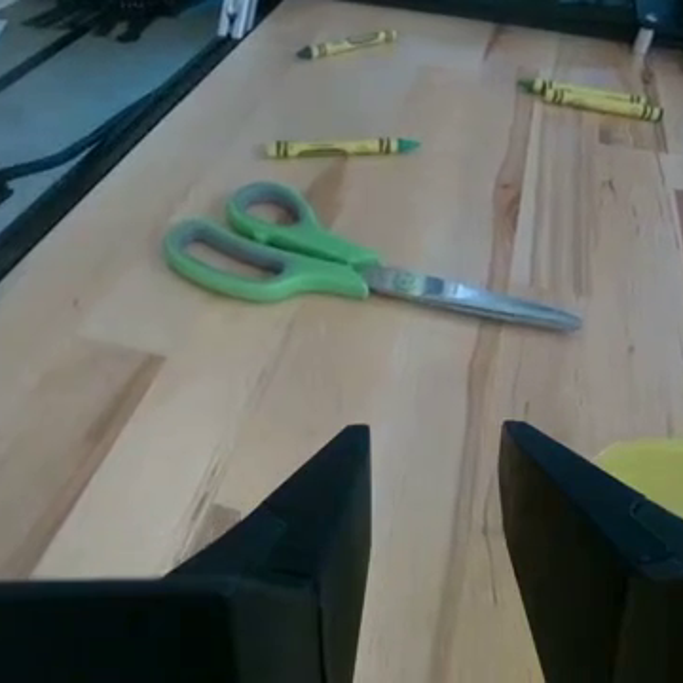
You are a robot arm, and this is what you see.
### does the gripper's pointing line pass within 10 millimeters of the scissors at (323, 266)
No.

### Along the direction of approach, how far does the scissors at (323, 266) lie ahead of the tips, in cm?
18.2 centimeters in the pointing direction.

